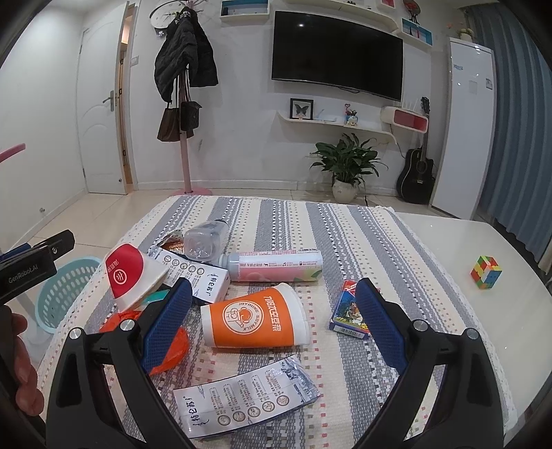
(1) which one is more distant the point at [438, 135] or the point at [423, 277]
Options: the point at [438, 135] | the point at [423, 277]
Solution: the point at [438, 135]
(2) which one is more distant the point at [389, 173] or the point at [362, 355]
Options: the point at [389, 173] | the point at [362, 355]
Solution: the point at [389, 173]
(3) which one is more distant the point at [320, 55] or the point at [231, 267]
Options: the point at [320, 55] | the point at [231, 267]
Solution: the point at [320, 55]
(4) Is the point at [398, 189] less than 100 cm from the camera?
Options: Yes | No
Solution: No
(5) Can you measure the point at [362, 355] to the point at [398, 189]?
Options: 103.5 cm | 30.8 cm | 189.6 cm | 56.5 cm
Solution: 189.6 cm
